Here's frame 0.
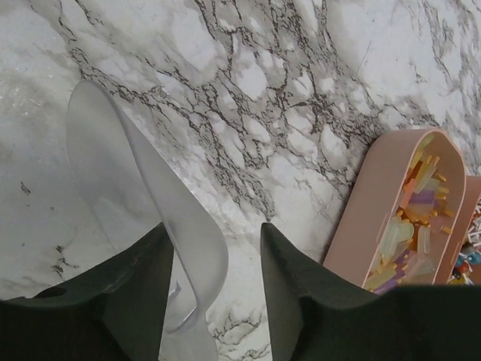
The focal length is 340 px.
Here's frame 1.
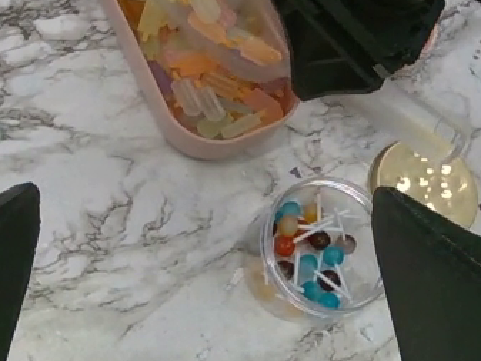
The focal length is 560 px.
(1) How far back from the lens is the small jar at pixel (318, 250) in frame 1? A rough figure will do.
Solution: 390 mm
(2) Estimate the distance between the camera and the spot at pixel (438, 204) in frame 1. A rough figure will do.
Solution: 418 mm
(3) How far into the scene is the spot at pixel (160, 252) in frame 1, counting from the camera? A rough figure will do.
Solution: 376 mm
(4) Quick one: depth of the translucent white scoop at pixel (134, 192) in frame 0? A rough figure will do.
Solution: 178 mm
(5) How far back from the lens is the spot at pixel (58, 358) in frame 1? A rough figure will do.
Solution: 343 mm
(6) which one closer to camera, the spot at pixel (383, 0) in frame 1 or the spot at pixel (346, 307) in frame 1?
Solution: The spot at pixel (383, 0) in frame 1
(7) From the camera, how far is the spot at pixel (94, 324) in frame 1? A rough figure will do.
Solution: 354 mm
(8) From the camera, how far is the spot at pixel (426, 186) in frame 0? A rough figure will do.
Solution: 291 mm
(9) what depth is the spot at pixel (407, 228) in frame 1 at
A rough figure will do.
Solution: 123 mm
